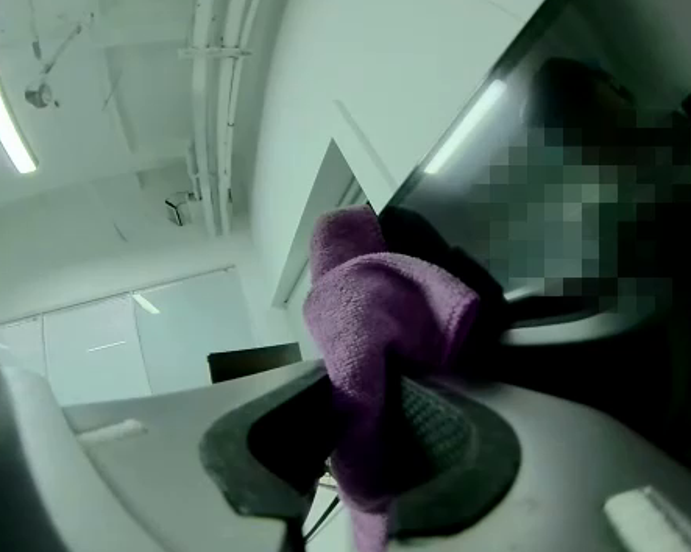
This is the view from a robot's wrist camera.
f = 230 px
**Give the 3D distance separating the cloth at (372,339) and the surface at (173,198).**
About 10.2 ft.

